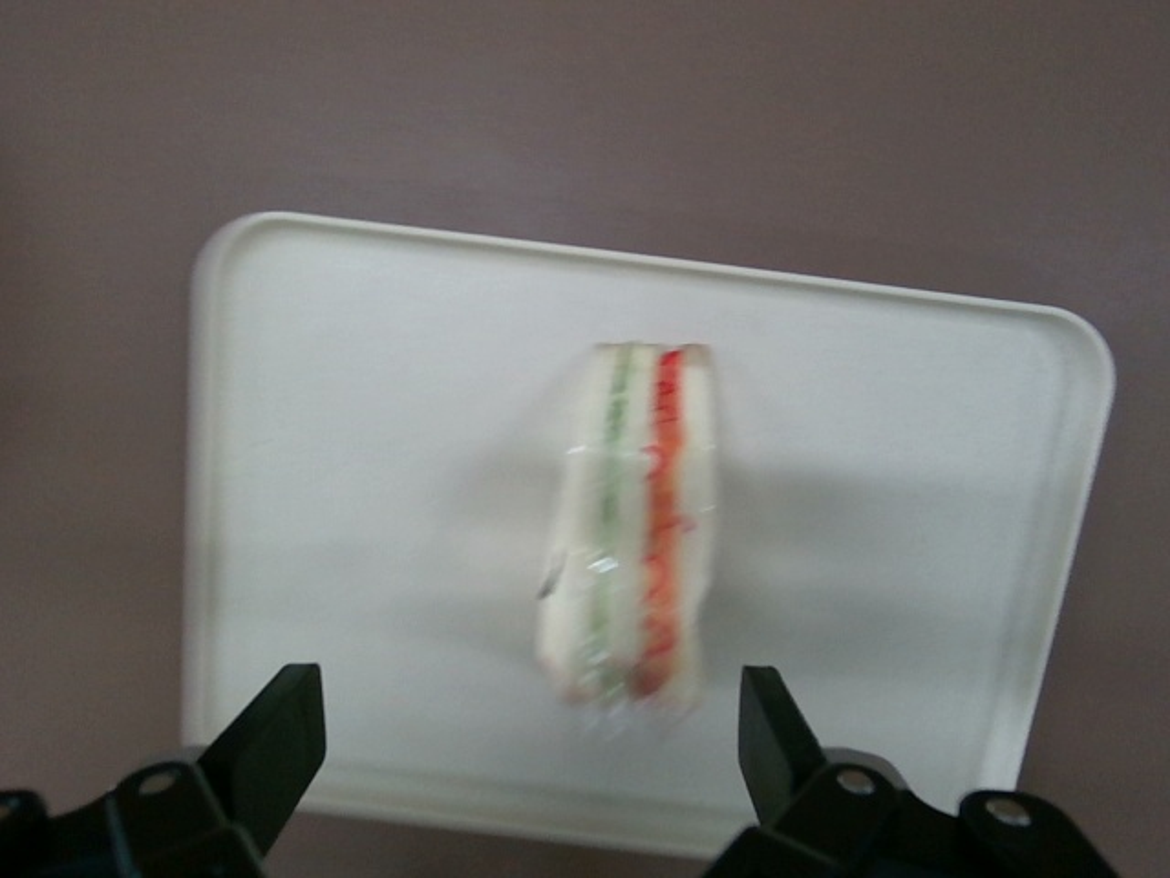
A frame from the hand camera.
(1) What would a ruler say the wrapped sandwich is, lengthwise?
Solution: I'd put the wrapped sandwich at 14.1 cm.
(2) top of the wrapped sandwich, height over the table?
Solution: Its top is 5.8 cm up.
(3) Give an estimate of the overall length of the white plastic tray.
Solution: Best guess, 38.9 cm.
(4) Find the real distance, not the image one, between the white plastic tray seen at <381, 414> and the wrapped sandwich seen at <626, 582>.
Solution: Looks like 13.0 cm.
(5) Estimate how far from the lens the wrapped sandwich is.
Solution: That's 26.0 cm.
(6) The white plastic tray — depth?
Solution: 30.6 cm.
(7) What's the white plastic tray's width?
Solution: It's about 27.1 cm across.
